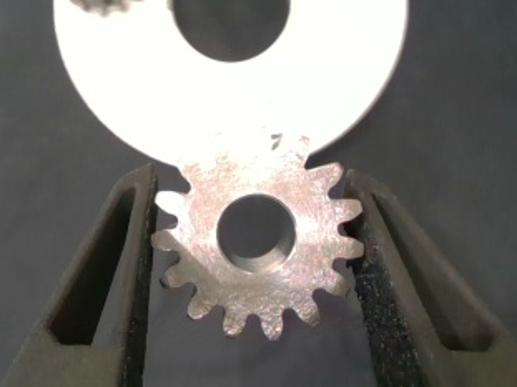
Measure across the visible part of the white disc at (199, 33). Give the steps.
Physical size ≈ 13.8 cm
Endpoints: (57, 33), (403, 33)
Apparent size = 403 - 57 = 346 px
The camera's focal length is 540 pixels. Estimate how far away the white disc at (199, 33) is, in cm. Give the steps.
Distance from the camera = focal length * physical size / apparent size = 540 * 13.8 / 346 = 21.5 cm
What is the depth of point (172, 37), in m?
0.214
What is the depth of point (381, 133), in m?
0.223
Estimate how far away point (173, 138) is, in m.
0.212
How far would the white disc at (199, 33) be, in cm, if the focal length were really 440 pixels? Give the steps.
Distance from the camera = focal length * physical size / apparent size = 440 * 13.8 / 346 = 17.5 cm
